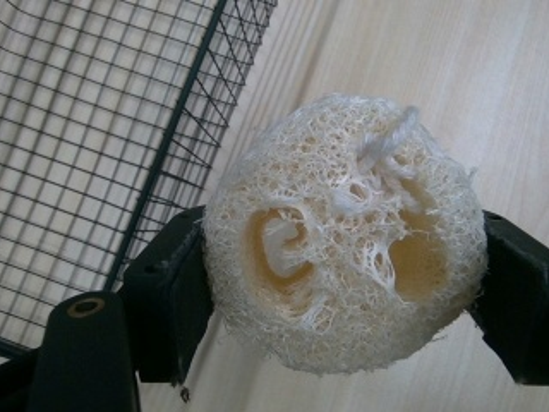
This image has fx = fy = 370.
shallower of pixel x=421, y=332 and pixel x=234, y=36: Pixel x=421, y=332.
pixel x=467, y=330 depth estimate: 20.2 cm.
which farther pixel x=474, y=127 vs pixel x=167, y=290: Pixel x=474, y=127.
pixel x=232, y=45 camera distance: 22.5 cm.
